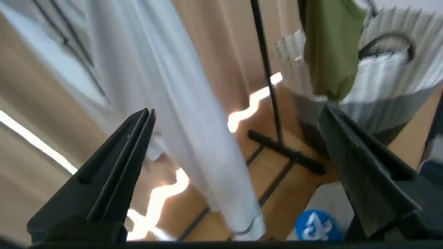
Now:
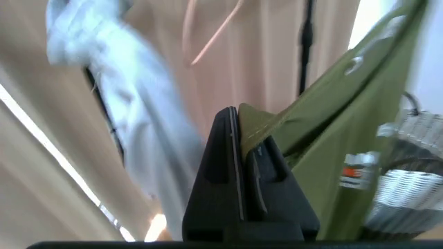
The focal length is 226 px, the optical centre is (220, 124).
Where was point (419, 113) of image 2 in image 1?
[378, 12]
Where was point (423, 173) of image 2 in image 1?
[389, 56]
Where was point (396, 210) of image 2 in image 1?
[374, 106]
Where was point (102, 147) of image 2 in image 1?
[73, 117]
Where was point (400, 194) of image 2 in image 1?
[373, 87]
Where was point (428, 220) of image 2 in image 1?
[405, 110]
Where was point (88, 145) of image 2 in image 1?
[57, 116]
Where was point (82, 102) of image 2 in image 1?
[34, 68]
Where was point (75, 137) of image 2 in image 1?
[39, 109]
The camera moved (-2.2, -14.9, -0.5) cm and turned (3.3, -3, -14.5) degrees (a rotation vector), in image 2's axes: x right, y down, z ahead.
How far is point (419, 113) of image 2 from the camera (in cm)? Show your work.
Match in image 1: (378, 12)
Lens distortion: small
With the camera's turn undone = (378, 12) rotated by (-3.3, 3, 14.5) degrees = (415, 68)
Shift in y = 68 - 113 = -45 px
Pixels from centre = 68 - 124 = -56 px
Depth = (focal length × move down - pixels from centre × move ahead) / shift = (226 × (-14.9) - (-56) × (-0.5)) / (-45) = (-3367.4 - 28) / (-45) = -3395.4 / (-45) = 75.5 cm
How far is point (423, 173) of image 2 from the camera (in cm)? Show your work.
Match in image 1: (389, 56)
Lens distortion: small
With the camera's turn undone = (389, 56) rotated by (-3.3, 3, 14.5) degrees = (417, 114)
Shift in y = 114 - 173 = -59 px
Pixels from centre = 114 - 124 = -10 px
Depth = (focal length × move down - pixels from centre × move ahead) / shift = (226 × (-14.9) - (-10) × (-0.5)) / (-59) = (-3367.4 - 5) / (-59) = -3372.4 / (-59) = 57.2 cm
